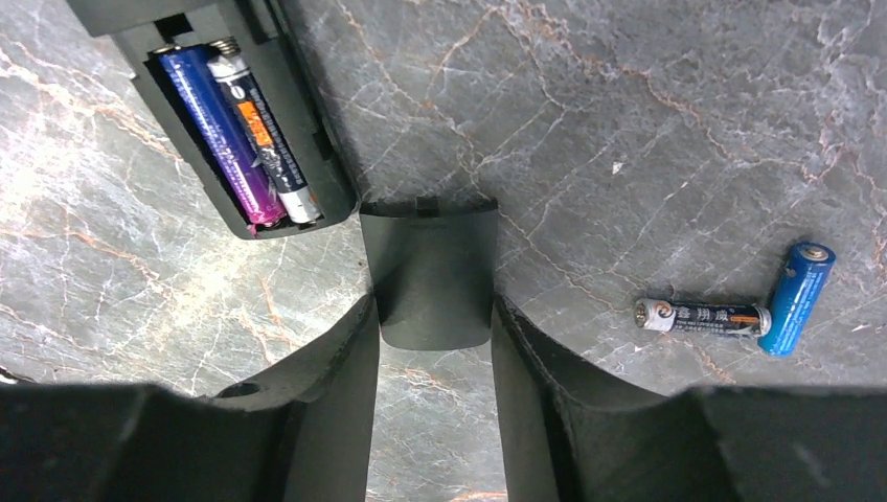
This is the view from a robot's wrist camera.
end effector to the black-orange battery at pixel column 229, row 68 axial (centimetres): 0.6
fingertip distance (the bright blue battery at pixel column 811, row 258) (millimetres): 111
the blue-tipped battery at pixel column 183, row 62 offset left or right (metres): left by 0.052
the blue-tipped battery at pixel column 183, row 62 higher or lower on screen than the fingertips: higher
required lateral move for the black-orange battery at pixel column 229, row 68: left
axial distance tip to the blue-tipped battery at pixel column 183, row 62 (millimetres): 8
